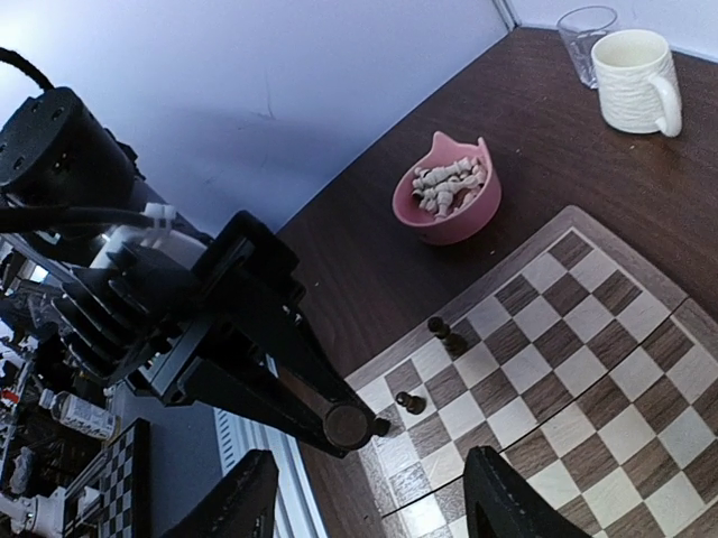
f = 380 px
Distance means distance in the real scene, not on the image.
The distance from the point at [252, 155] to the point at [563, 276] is 561 mm.
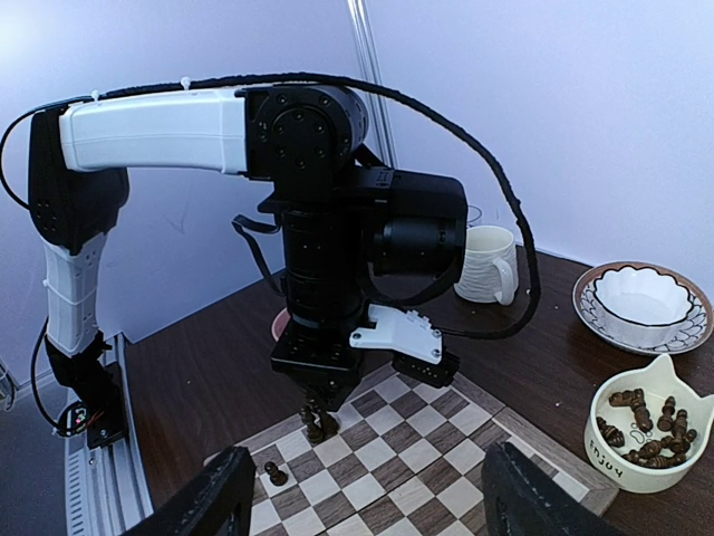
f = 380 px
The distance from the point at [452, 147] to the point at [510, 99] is 184 mm.
